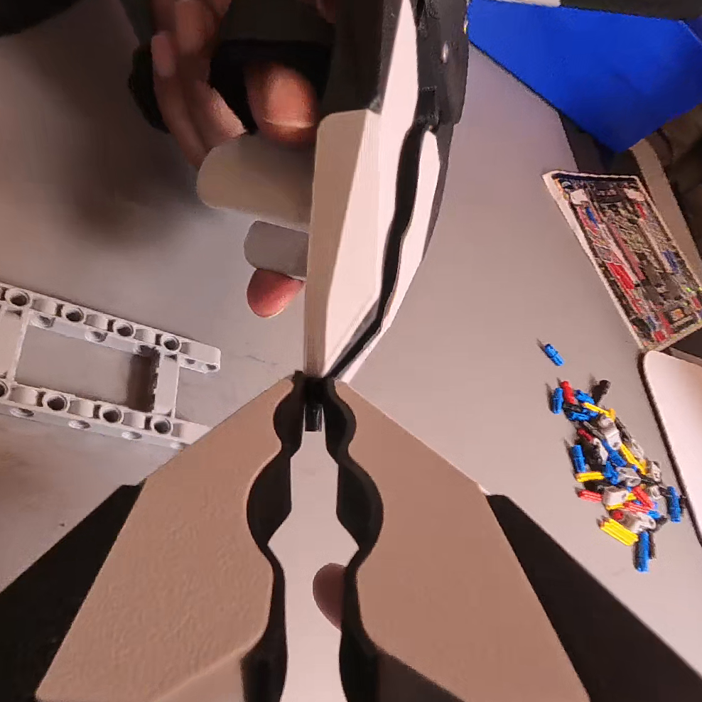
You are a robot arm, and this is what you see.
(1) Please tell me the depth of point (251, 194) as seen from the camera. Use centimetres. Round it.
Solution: It's roughly 17 centimetres from the lens.
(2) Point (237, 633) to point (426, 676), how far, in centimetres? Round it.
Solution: ~2 centimetres
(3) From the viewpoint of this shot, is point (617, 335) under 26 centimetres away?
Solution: No
